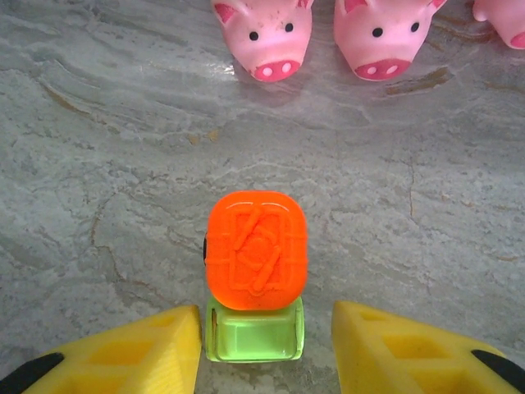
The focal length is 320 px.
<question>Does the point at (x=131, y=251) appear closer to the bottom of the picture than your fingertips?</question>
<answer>No.</answer>
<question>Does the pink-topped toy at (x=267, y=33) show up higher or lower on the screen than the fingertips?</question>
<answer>The pink-topped toy at (x=267, y=33) is higher in the shot.</answer>
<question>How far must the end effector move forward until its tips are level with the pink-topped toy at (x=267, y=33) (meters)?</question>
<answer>0.042 m more.</answer>
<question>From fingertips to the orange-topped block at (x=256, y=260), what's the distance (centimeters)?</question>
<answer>I estimate 2.8 cm.</answer>
